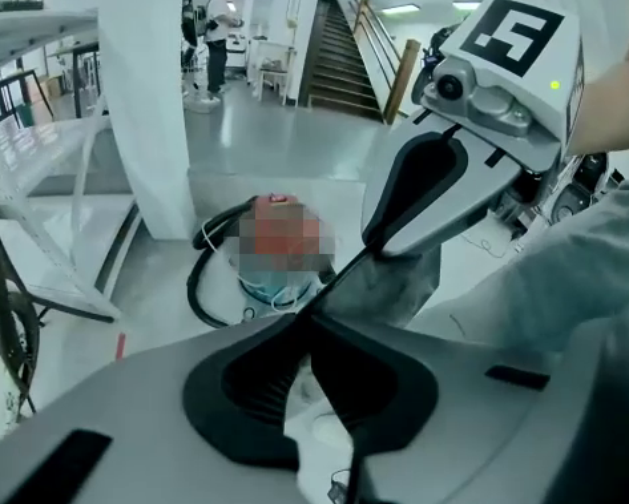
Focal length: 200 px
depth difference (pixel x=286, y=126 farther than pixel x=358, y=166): 0.24 meters
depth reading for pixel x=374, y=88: 3.08 meters
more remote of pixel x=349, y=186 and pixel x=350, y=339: pixel x=349, y=186
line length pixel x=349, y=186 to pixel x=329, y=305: 1.17 meters
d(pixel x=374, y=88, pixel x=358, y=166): 3.13 meters
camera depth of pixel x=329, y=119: 2.21 meters
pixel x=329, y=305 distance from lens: 0.12 meters
